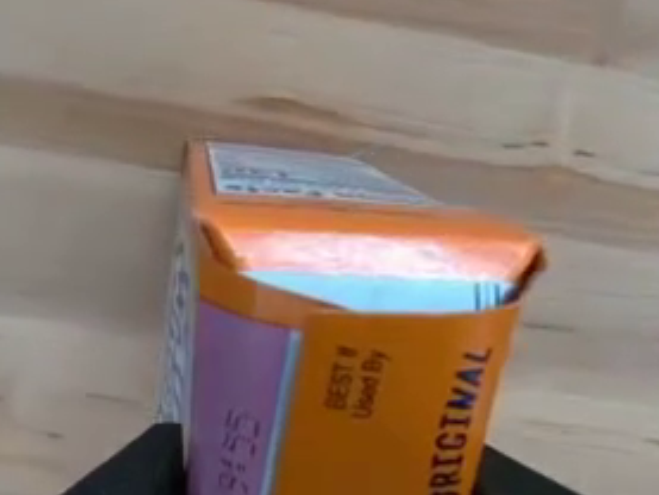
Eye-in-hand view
Give me the depth of the orange cereal box seen at x=343, y=443. I need it in millimetres.
77 mm
Give me the depth of the point at x=48, y=55. I need it in millimetres.
185 mm
Give me the depth of the point at x=3, y=431. I need it in millimetres.
202 mm
Give me the depth of the point at x=586, y=217. I need it in millimetres.
220 mm
Give me the depth of the point at x=86, y=370. I need it in millimetres.
203 mm
